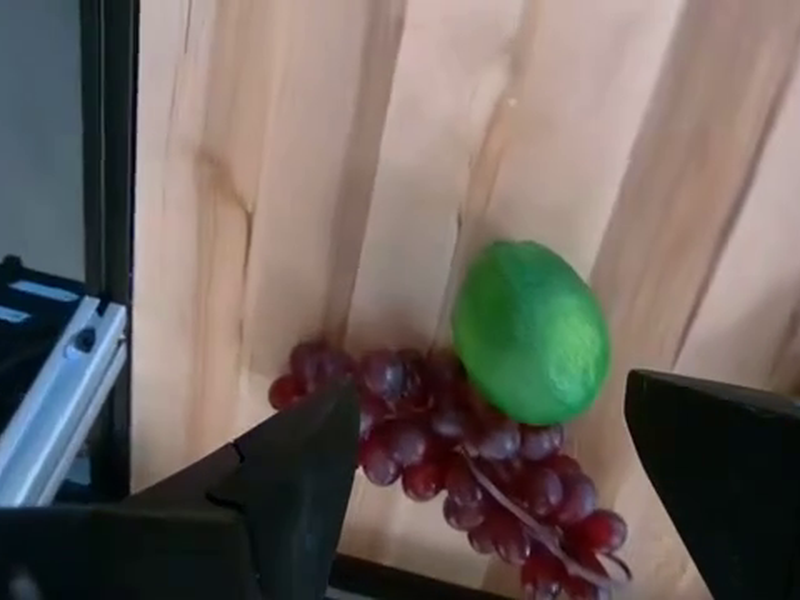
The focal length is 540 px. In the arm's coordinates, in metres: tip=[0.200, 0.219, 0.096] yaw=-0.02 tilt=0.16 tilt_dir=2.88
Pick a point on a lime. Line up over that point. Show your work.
Lime: at (534, 330)
Where the gripper would land: (512, 299)
Error right in the image ≈ 0.006 m
Error up in the image ≈ -0.010 m
Image right, in the arm's axes = (cos(yaw), sin(yaw)) = (cos(-0.02), sin(-0.02)) = (1.000, -0.020)
Image up, in the arm's axes = (-sin(yaw), cos(yaw)) = (0.020, 1.000)
Move = error right × image right + error up × image up = 0.006 × (1.000, -0.020) + (-0.010) × (0.020, 1.000) = (0.006, -0.010) m
New position = tip + move = (0.200, 0.219) + (0.006, -0.010) = (0.206, 0.209) m
Distance to move = √(0.006² + (-0.010)²) = 0.012 m
Lined up before the move (within 0.02 m)? 0.012 < 0.02, so yes
